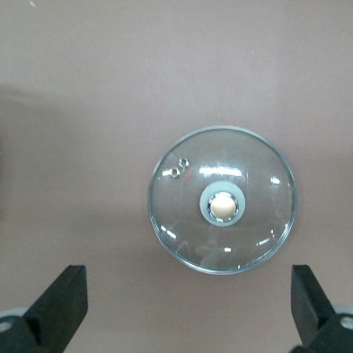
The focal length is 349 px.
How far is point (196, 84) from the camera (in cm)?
56.8
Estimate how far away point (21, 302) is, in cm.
56.7
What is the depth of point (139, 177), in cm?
56.8
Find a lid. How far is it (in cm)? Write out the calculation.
Location: (222, 201)
Edge pixels: (170, 148), (274, 252)
Span in the image = sqrt((274 - 170)^2 + (252 - 148)^2) = 147 px
Physical span ≈ 24.0 cm
Distance from the camera = focal length * physical span / span in the image = 349 * 24.0 / 147 = 57.0 cm
